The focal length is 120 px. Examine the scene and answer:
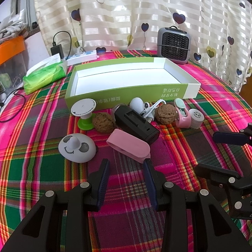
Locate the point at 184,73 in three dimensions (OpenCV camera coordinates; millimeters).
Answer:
(132, -123, 231)

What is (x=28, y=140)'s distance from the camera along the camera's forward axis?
0.487ft

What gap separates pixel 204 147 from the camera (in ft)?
0.457

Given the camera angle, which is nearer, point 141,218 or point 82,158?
point 141,218

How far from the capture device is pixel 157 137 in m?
0.143

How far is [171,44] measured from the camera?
0.316 m

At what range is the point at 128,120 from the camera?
0.477 feet

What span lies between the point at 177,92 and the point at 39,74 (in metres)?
0.355

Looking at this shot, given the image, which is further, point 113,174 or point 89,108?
point 89,108

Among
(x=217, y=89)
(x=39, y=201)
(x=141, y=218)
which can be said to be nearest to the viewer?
(x=39, y=201)

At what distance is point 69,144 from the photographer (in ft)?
0.384

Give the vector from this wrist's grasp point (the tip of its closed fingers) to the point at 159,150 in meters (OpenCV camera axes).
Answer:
(0.040, -0.012, 0.010)

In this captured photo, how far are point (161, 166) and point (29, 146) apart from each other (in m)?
0.193

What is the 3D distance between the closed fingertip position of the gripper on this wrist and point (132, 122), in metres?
0.048

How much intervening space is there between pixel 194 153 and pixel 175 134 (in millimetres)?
37

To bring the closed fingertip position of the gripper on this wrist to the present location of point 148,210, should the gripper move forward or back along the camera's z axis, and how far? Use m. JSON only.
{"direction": "back", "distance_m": 0.036}

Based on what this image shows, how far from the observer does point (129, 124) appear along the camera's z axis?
0.142 m

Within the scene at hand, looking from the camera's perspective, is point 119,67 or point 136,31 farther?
point 136,31

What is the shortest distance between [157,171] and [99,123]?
0.285 ft

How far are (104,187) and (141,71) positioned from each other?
27.9 centimetres

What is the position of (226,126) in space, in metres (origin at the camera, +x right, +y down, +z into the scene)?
(0.188, -0.002, 0.165)

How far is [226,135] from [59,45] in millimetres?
542

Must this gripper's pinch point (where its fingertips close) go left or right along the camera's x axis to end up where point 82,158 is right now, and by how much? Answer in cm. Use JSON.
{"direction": "left", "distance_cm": 4.6}

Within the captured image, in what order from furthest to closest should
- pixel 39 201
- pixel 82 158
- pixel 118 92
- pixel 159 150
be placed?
pixel 118 92
pixel 159 150
pixel 82 158
pixel 39 201

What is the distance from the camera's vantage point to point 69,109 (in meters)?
0.166

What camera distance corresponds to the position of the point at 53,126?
6.57 inches

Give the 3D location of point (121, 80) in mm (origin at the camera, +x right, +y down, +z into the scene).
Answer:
(-10, -103, 252)
